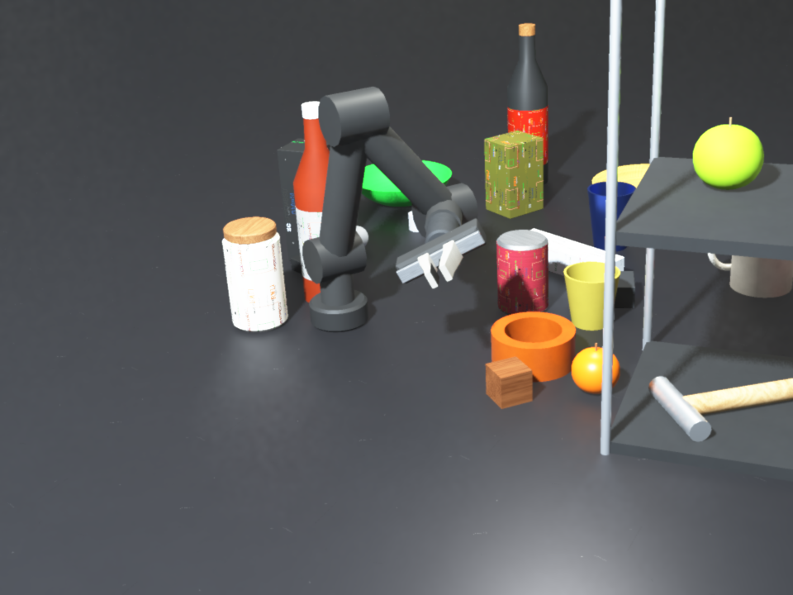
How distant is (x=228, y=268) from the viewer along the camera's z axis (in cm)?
158.0

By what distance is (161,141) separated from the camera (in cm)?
257.1

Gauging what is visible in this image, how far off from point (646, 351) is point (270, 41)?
2.427 m

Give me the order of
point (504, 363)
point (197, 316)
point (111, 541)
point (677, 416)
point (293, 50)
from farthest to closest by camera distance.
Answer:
point (293, 50) → point (197, 316) → point (504, 363) → point (677, 416) → point (111, 541)

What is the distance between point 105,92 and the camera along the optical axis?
3064mm

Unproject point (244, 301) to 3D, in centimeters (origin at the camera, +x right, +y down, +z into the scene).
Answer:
(-21.8, 0.5, 158.6)

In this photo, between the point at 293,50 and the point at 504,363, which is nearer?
the point at 504,363

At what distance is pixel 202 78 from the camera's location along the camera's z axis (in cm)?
314.6

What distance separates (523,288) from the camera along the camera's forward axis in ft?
5.194

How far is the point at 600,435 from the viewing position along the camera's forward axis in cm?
125.8

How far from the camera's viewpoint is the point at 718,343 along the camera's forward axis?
4.913 ft

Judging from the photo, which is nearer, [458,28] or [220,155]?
[220,155]

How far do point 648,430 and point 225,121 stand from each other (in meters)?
1.692

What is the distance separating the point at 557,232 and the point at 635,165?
0.329 meters

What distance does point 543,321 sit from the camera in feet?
4.890

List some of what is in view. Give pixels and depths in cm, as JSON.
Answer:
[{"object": "cup", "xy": [587, 293], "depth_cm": 152.3}, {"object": "jar", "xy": [254, 274], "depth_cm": 156.6}]

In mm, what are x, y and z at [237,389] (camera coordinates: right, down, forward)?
(-209, 121, 1455)

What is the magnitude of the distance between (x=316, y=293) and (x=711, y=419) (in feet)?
2.095
